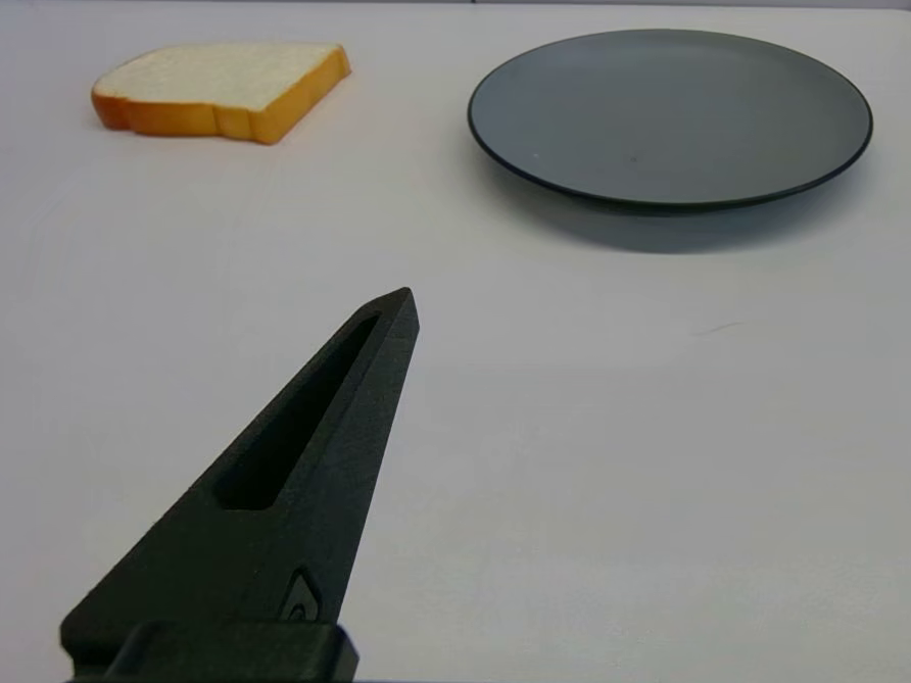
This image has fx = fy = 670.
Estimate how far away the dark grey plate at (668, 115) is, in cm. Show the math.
Actual span: about 23.9 cm
Opposite edges: (470, 101), (870, 137)
Apparent span = sqrt((870 - 470)^2 + (137 - 101)^2) = 402 px
Depth = focal length * actual span / apparent span = 670 * 23.9 / 402 = 39.8 cm
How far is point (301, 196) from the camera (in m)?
0.390
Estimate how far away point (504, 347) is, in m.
0.300
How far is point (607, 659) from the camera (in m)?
0.206
